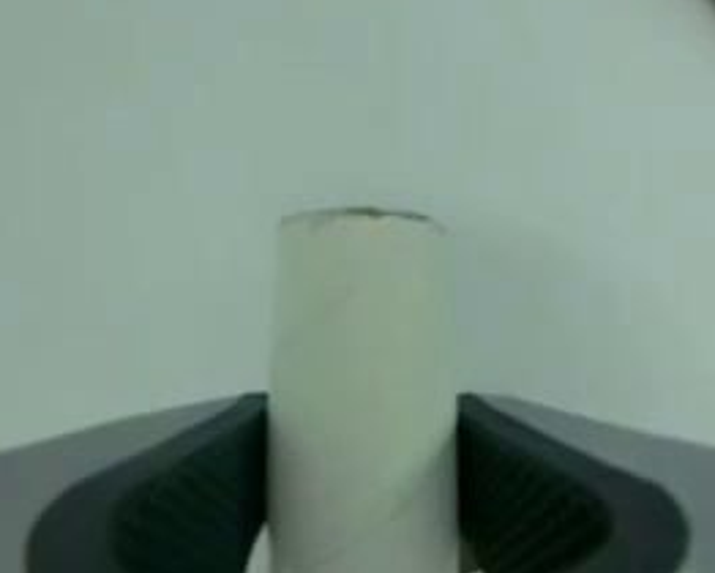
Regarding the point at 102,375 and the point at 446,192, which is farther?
the point at 446,192

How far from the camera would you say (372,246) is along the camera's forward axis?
4.05 inches

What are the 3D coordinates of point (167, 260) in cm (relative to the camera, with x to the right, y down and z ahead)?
(-10.1, -1.1, 21.0)

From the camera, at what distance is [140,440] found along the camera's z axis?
8.3cm

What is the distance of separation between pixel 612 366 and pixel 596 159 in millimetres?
215

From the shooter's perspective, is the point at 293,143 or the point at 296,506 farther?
the point at 293,143

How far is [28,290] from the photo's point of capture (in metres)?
0.180

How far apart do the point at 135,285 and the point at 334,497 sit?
0.515 ft

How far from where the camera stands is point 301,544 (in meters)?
0.106

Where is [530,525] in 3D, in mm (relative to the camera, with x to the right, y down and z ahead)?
(37, 54, 84)

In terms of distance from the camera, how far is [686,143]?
534 mm

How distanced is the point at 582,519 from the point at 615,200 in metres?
0.426

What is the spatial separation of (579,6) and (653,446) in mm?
609

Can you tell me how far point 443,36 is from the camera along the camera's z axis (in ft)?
1.016

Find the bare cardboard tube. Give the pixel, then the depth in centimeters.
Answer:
[364,451], 10.2 centimeters

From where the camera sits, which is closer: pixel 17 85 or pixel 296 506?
pixel 296 506

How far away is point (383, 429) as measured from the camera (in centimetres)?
10.3

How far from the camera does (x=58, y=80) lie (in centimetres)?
18.6
